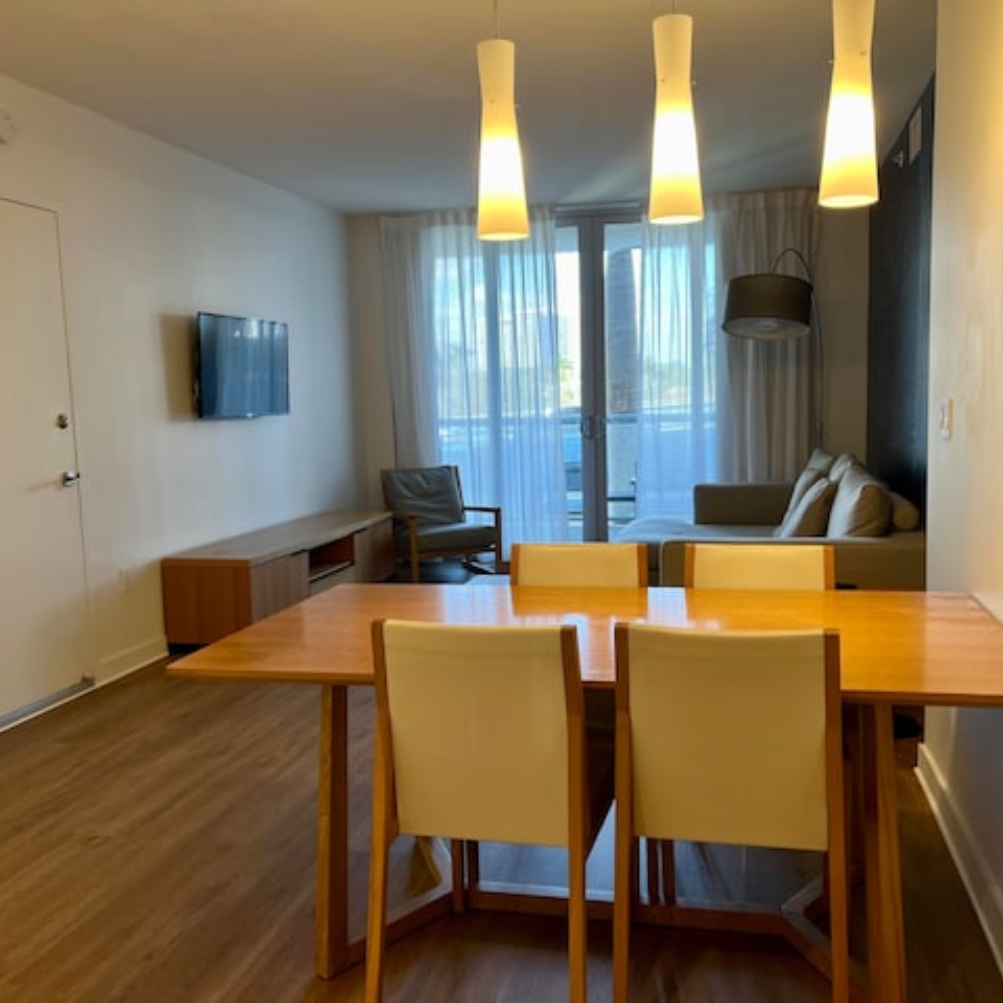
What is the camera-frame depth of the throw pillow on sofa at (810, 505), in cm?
436.5
